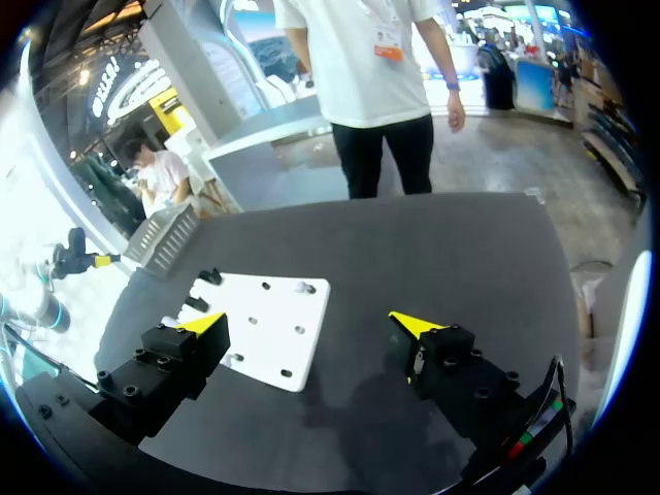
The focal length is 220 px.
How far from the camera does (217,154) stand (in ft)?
4.25

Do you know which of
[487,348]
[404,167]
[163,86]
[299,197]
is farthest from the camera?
[163,86]

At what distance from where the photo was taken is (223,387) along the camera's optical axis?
244 millimetres

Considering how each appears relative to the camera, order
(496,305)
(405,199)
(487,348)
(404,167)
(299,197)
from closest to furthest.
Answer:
(487,348), (496,305), (405,199), (404,167), (299,197)

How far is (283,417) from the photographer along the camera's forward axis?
0.644ft

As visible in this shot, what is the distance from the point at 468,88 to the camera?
5.528 feet

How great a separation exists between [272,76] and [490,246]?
3.33m

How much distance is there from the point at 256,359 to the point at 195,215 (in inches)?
19.17

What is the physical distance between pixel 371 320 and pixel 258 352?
6.21 inches

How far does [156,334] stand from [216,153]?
1525 millimetres

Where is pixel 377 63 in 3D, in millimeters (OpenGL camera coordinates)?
(170, 507, -450)

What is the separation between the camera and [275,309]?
30.2cm

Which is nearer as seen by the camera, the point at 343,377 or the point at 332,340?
the point at 343,377

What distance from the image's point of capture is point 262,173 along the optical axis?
195.5 cm

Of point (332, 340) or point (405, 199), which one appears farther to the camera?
point (405, 199)

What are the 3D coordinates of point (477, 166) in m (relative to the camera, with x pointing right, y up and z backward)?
(1.210, 0.567, -1.256)

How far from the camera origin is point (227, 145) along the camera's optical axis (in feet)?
3.92

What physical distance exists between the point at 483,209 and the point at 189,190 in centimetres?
178.1

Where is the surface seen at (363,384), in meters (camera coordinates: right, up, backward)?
(0.050, -0.156, -0.198)

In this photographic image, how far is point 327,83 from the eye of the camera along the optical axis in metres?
0.56

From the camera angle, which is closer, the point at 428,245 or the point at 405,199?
the point at 428,245

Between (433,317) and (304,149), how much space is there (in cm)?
252.1

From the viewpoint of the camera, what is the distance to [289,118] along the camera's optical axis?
105.7cm
